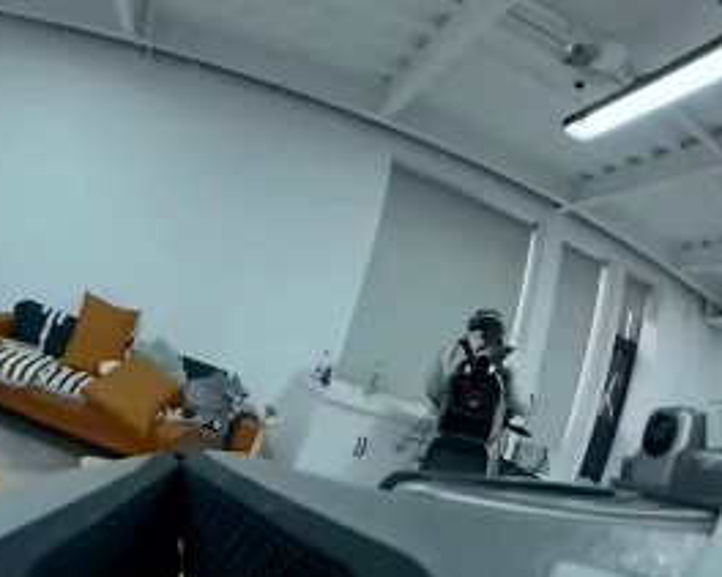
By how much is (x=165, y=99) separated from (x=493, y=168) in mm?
2572

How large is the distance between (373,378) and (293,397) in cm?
57.3

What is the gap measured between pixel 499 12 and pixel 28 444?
3.151 meters

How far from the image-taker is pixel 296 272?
2856 mm

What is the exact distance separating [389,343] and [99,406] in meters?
2.065

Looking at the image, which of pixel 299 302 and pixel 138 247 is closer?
pixel 138 247

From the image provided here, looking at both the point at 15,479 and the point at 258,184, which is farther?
the point at 258,184

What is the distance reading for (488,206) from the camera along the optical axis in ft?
11.957

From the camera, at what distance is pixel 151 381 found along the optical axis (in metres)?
2.011

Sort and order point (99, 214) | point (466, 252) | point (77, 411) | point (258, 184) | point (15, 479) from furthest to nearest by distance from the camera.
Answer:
point (466, 252) > point (258, 184) > point (99, 214) > point (77, 411) > point (15, 479)

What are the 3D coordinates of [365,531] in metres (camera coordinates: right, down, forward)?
(0.004, 0.048, 0.081)

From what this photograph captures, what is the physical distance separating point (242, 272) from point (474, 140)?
6.818ft

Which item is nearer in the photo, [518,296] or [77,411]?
[77,411]

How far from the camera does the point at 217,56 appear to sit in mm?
2540

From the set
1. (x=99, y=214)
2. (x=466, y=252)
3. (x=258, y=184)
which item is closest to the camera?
(x=99, y=214)

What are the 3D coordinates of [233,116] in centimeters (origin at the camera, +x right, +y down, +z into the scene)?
(-83.3, -123.4, 270.2)

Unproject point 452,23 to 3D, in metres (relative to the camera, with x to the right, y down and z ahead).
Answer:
(0.590, -1.379, 2.114)

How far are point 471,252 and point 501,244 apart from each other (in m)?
0.344

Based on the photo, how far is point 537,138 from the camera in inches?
126.85

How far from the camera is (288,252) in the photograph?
2.836 meters

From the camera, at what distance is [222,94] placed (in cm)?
267.3

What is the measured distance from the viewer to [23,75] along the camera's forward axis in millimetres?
2022

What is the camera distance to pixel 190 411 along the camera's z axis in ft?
7.230
